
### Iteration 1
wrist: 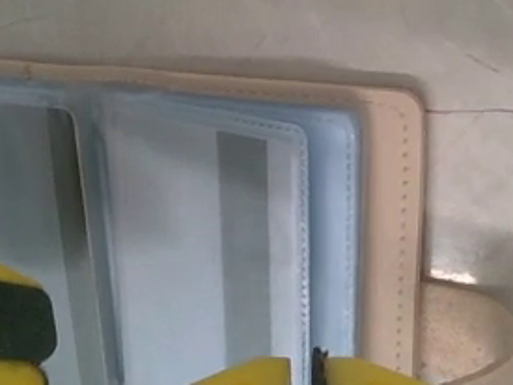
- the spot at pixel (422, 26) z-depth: 0.138 m
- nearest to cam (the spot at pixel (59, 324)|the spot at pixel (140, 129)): The spot at pixel (140, 129)

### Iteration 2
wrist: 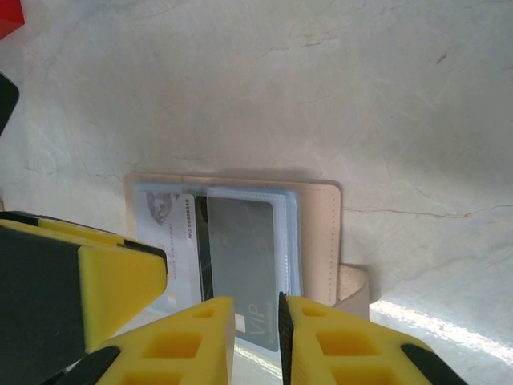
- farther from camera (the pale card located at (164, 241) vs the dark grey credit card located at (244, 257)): The pale card

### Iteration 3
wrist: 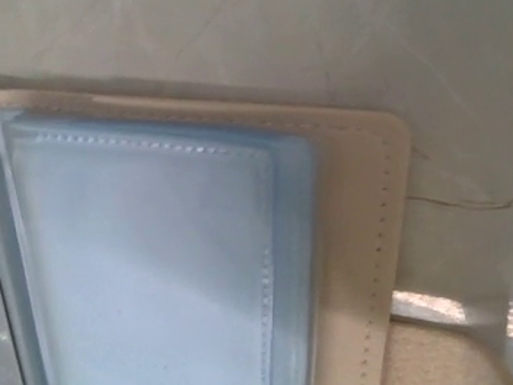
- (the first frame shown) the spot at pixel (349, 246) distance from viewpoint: 0.154 m
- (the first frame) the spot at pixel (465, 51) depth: 0.136 m
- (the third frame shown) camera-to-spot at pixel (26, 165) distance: 0.119 m
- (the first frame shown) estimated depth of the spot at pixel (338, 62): 0.149 m
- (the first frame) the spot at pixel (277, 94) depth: 0.158 m
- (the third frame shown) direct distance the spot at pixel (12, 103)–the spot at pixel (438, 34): 0.084 m
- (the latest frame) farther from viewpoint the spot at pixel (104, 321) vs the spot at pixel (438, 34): The spot at pixel (104, 321)
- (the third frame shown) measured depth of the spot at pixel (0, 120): 0.119 m
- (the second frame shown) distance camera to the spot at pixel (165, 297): 0.221 m
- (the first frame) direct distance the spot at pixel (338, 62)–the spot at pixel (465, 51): 0.026 m
